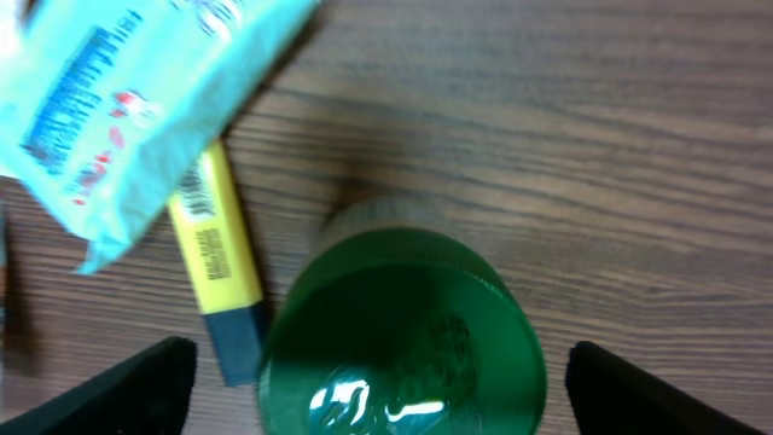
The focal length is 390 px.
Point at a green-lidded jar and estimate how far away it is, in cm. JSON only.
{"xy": [404, 354], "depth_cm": 7.7}
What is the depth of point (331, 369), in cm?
7.7
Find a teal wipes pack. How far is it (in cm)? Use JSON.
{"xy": [133, 74], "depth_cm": 12.1}
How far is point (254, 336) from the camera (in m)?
0.16
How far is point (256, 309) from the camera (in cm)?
15.5
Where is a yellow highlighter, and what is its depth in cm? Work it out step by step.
Position in the image: (205, 212)
Opposite edges: (193, 167), (250, 381)
Size in the image = sqrt((250 - 193)^2 + (381 - 167)^2) = 221 px
Real size ≈ 8.8 cm
Distance from the camera = focal length * real size / size in the image = 390 * 8.8 / 221 = 15.5 cm
